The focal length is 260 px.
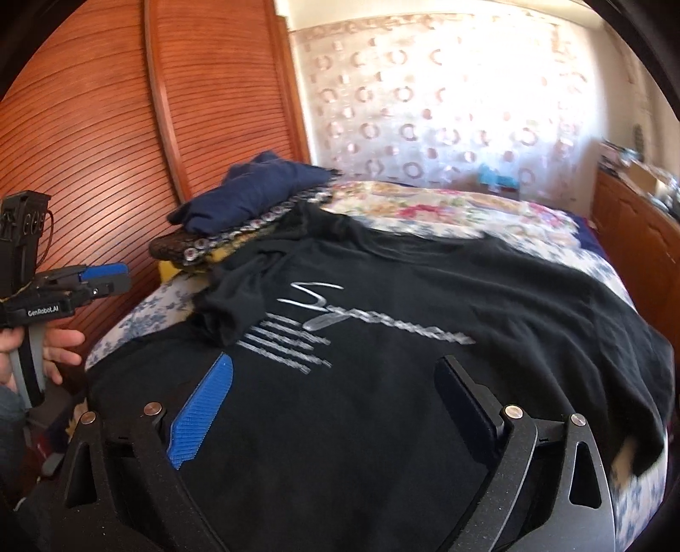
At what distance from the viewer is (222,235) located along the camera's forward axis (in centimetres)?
31.4

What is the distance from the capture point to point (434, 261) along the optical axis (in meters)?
0.294

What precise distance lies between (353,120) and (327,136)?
0.976 feet

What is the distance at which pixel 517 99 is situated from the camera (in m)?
1.145

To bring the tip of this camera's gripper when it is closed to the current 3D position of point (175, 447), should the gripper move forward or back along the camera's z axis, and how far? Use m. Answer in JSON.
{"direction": "back", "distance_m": 0.075}

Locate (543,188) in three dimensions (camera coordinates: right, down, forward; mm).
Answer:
(1583, -708, 1403)

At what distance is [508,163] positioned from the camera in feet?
4.836

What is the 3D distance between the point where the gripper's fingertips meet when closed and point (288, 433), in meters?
0.081

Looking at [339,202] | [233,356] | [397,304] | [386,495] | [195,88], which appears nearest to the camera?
[386,495]

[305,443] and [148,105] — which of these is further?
[148,105]

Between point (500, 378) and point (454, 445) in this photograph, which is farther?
point (500, 378)

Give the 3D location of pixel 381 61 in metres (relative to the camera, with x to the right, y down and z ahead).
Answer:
(0.362, -1.677, 1.435)

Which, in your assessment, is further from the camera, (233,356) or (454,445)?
(233,356)

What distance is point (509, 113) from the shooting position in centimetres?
124.5

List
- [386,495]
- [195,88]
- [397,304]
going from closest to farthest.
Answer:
[386,495]
[397,304]
[195,88]

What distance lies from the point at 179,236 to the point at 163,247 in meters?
0.029

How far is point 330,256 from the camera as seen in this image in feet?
1.105

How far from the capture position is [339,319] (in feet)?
0.802

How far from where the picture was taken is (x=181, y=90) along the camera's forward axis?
60.7 cm

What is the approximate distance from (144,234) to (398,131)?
1860 mm

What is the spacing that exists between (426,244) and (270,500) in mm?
328

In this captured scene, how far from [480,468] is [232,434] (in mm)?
173

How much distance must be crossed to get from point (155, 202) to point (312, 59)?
6.254ft

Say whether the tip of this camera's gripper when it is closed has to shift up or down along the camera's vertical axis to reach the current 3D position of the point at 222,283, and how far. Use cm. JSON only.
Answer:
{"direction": "up", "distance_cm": 3.5}

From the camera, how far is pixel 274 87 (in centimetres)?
99.2

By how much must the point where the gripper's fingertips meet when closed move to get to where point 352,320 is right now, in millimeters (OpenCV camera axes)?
(17, -1, 112)

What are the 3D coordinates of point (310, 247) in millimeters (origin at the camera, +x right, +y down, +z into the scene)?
(-30, -46, 343)
